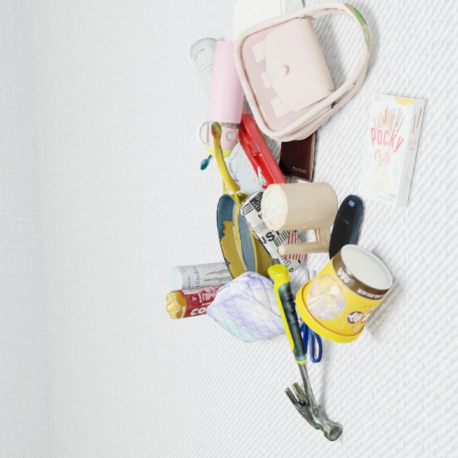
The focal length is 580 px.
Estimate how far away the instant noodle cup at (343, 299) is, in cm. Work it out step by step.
Edge pixels: (376, 256), (314, 332)
Actual size across the line of sight ~ 15.1 cm
Apparent size = sqrt((376 - 314)**2 + (332 - 256)**2) = 98 px
Distance from the camera = focal length * actual size / apparent size = 580 * 15.1 / 98 = 89.4 cm
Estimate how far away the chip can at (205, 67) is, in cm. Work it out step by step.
Edge pixels: (211, 37), (246, 110)
Actual size across the line of sight ~ 16.9 cm
Apparent size = sqrt((246 - 211)**2 + (110 - 37)**2) = 81 px
Distance from the camera = focal length * actual size / apparent size = 580 * 16.9 / 81 = 121.0 cm
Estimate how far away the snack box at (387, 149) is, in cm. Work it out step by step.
Edge pixels: (399, 96), (381, 201)
Actual size across the line of sight ~ 15.8 cm
Apparent size = sqrt((399 - 381)**2 + (201 - 96)**2) = 107 px
Distance from the camera = focal length * actual size / apparent size = 580 * 15.8 / 107 = 85.6 cm
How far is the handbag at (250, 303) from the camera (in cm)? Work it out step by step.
Edge pixels: (206, 310), (280, 311)
Actual size across the line of sight ~ 13.9 cm
Apparent size = sqrt((280 - 206)**2 + (311 - 310)**2) = 74 px
Distance from the camera = focal length * actual size / apparent size = 580 * 13.9 / 74 = 108.9 cm
